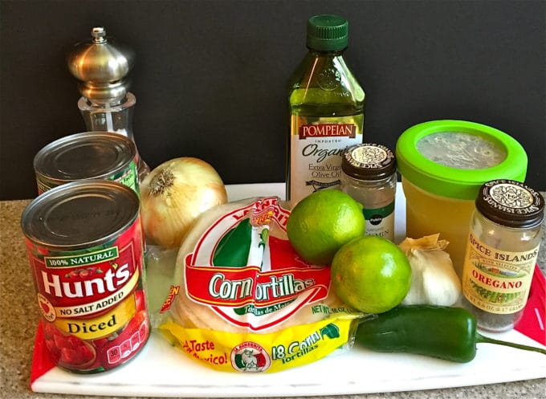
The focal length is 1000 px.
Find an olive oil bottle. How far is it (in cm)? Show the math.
Pixel: (323, 110)
Opposite edges: (311, 192), (332, 15)
Size in pixels = √((332 - 311)² + (192 - 15)²) = 178 px
True size ≈ 13.9 cm
Depth = focal length × true size / size in pixels = 1000 × 13.9 / 178 = 78.1 cm
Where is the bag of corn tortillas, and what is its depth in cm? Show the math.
Pixel: (252, 294)
Opposite edges: (185, 239), (326, 355)
Size in pixels = √((326 - 185)² + (355 - 239)²) = 183 px
True size ≈ 13.2 cm
Depth = focal length × true size / size in pixels = 1000 × 13.2 / 183 = 72.1 cm
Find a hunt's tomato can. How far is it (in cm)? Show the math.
Pixel: (88, 273)
Opposite edges: (79, 181), (98, 371)
Size in pixels = √((98 - 79)² + (371 - 181)²) = 191 px
True size ≈ 12.7 cm
Depth = focal length × true size / size in pixels = 1000 × 12.7 / 191 = 66.5 cm
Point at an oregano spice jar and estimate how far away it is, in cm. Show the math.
Pixel: (502, 253)
Opposite edges: (489, 330), (513, 181)
Size in pixels = √((513 - 489)² + (330 - 181)²) = 151 px
True size ≈ 10.5 cm
Depth = focal length × true size / size in pixels = 1000 × 10.5 / 151 = 69.5 cm
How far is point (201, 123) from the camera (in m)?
0.878
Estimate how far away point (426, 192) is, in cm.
75.1
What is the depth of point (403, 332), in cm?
70.1
